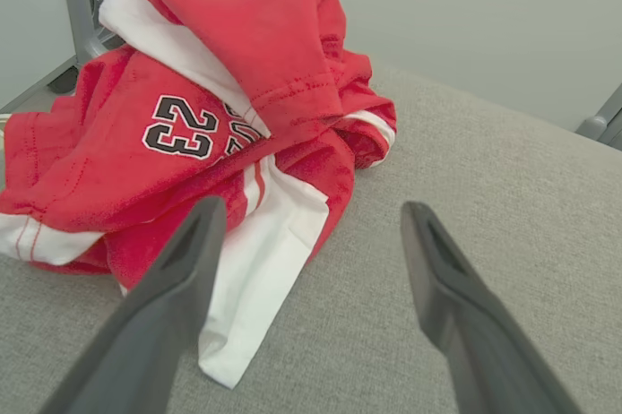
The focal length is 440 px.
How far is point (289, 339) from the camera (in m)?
0.224
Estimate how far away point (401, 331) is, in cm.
23.8
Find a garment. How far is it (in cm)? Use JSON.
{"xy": [246, 35], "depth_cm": 19.7}
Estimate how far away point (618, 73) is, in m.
0.708
